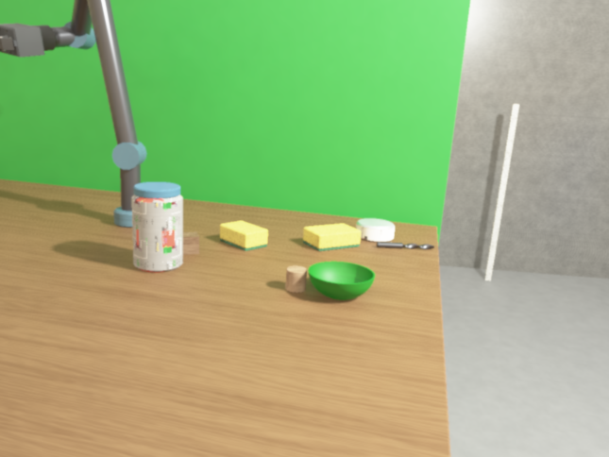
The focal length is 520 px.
In this photo, of the can at 375,229 and the block at 190,243, the more distant one is the can.
As for the jar at 157,227 and the sponge at 331,237, the farther away is the sponge.
In camera coordinates, the spot at pixel 231,218 has a depth of 128 cm.
In camera coordinates, the spot at pixel 154,203 has a depth of 85 cm.
From where the picture was taken, the spot at pixel 352,272 is about 88 cm away.
